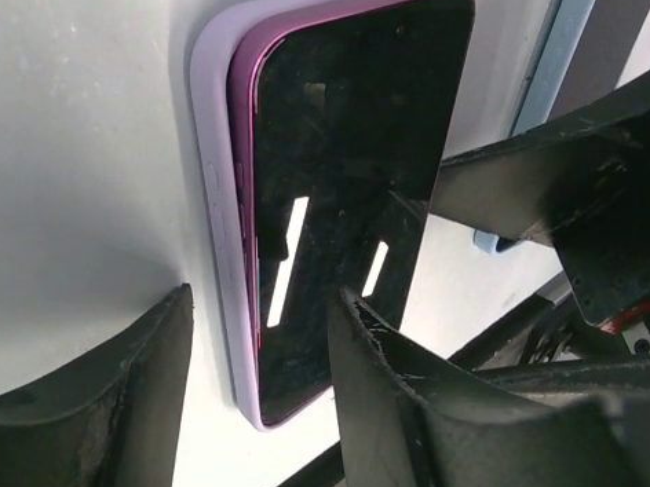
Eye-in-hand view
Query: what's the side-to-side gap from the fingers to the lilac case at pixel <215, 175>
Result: Left by 9 millimetres
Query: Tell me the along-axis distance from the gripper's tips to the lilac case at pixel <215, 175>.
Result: Around 12 millimetres
